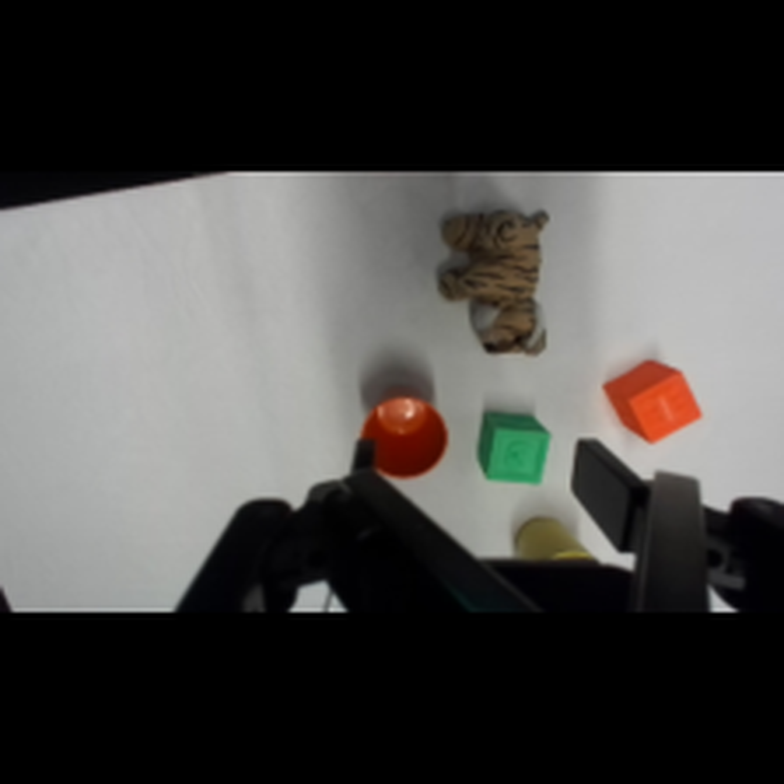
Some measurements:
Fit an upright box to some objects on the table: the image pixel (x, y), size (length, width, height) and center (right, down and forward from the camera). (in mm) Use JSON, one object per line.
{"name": "tiger figurine", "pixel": [502, 274], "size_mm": [130, 87, 53], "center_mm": [94, -98, 402]}
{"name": "orange block", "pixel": [656, 400], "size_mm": [64, 61, 52], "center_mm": [258, 7, 430]}
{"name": "green block", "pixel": [512, 449], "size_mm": [65, 62, 49], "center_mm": [123, 56, 445]}
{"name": "orange cup", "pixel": [411, 435], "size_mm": [79, 60, 65], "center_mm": [14, 44, 433]}

